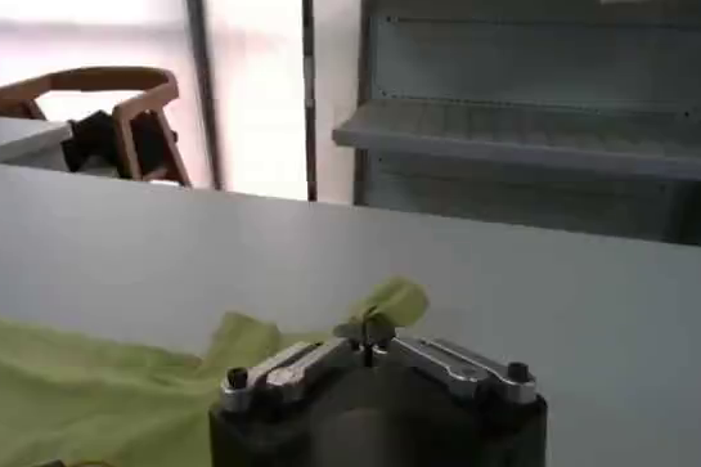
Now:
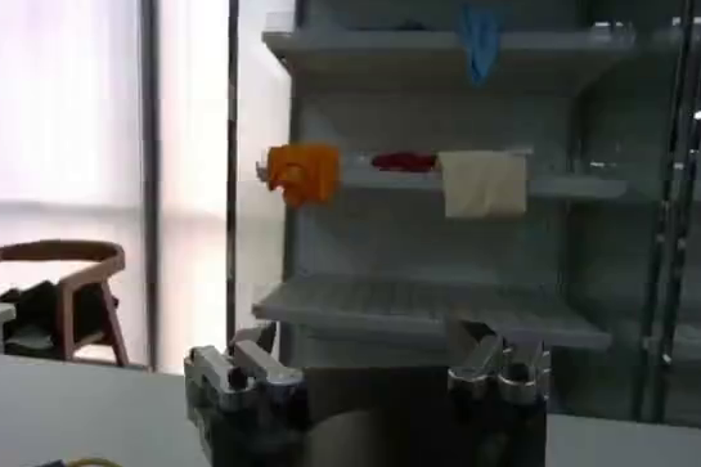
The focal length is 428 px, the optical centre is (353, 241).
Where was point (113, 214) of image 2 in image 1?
[160, 37]
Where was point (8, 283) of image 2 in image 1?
[65, 116]
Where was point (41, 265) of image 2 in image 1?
[94, 95]
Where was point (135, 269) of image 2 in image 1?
[191, 97]
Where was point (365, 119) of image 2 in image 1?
out of view
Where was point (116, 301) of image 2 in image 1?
[174, 133]
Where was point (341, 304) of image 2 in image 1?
[437, 129]
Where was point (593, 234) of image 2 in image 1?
out of view
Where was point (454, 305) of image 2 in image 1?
[575, 132]
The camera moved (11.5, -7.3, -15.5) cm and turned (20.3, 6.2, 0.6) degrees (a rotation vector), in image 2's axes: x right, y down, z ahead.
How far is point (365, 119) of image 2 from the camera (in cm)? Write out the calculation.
In image 1: out of view, so can't triangulate
Depth by eye ≈ 143.3 cm
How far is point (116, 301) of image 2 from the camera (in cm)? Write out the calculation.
In image 1: (174, 133)
Lens distortion: small
Corrected for the turn = (174, 133) rotated by (-20.3, -6.2, -0.6) degrees = (121, 288)
Parallax in y = 288 − 301 = -13 px
Pixels from centre = 288 − 241 = 47 px
Depth = (focal length × move down − pixels from centre × move ahead) / parallax = (428 × (-7.3) − 47 × (-15.5)) / (-13) = (-3124.4 − (-728.5)) / (-13) = -2395.9 / (-13) = 184.3 cm
